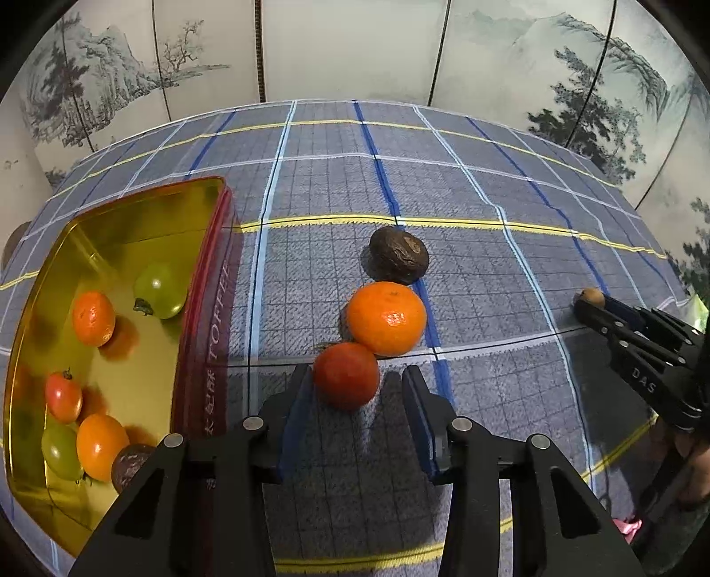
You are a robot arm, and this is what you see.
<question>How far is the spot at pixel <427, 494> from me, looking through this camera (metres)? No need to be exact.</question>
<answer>0.11 m</answer>
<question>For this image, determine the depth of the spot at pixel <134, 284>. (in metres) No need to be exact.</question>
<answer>0.12 m</answer>
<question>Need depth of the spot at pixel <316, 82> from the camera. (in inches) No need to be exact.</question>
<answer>23 in</answer>
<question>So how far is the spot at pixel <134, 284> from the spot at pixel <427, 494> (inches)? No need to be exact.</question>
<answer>8 in</answer>
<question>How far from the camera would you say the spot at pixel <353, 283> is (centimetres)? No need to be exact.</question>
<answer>17 cm</answer>
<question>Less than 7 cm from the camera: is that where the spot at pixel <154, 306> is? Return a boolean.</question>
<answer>false</answer>
